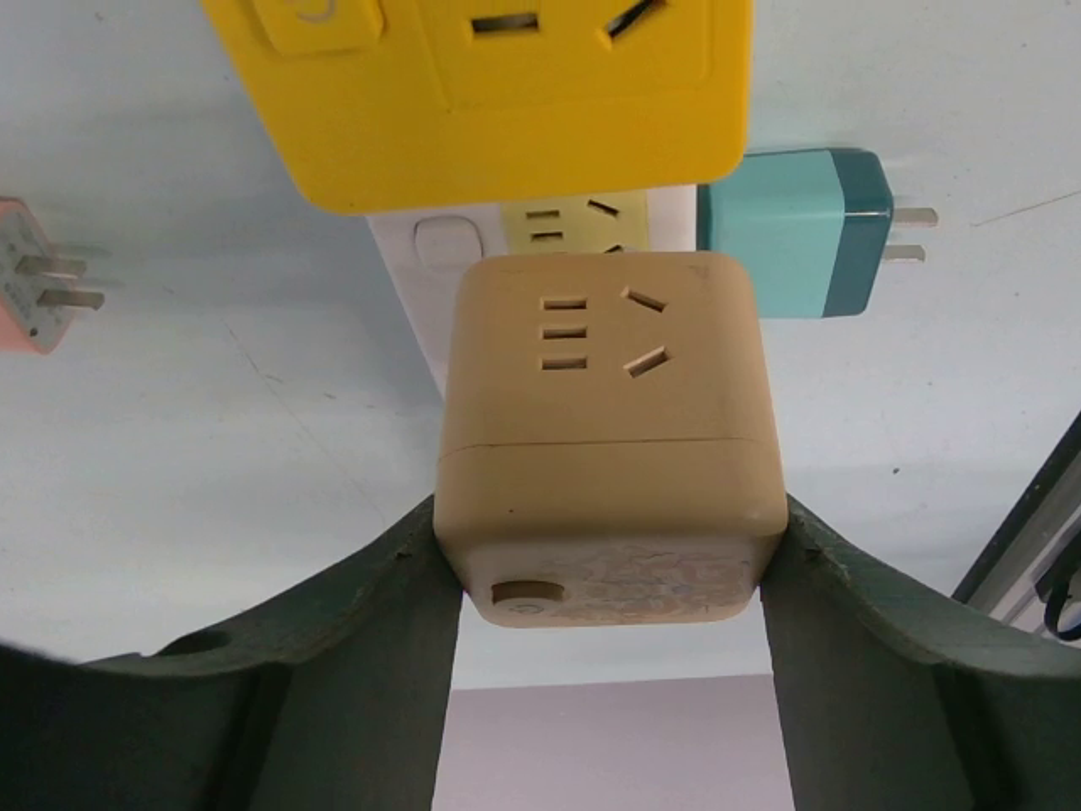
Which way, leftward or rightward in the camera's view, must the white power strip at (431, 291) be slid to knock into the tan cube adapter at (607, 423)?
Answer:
rightward
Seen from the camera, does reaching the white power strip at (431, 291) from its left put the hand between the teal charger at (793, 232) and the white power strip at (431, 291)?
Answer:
no
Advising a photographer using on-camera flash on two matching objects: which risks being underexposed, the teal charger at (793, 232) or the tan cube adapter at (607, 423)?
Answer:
the teal charger
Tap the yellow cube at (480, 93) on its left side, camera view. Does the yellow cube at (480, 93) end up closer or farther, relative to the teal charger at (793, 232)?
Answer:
closer
